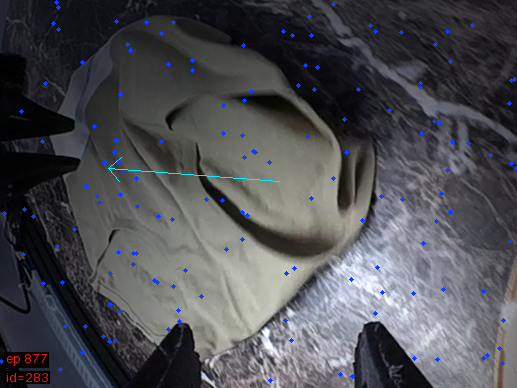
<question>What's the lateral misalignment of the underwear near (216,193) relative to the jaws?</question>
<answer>Estimate: 34 millimetres to the left.</answer>
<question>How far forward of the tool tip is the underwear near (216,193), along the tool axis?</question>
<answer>I'd say 130 millimetres.</answer>
